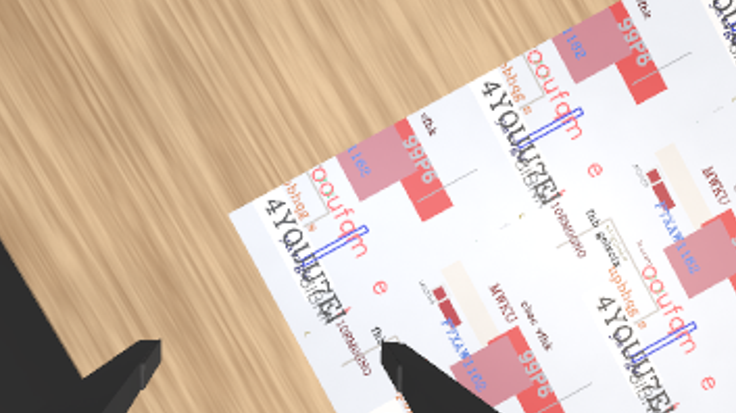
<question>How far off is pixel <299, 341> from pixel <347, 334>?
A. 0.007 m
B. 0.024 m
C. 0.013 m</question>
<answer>B</answer>
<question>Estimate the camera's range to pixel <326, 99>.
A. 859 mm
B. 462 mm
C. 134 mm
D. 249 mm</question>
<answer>D</answer>
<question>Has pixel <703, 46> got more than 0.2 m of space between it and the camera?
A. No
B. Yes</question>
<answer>B</answer>
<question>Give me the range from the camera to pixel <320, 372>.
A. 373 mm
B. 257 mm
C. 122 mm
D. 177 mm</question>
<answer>B</answer>
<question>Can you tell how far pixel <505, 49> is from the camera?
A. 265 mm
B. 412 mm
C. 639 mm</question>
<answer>A</answer>
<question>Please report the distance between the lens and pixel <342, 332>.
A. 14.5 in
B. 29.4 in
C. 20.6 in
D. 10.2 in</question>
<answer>D</answer>
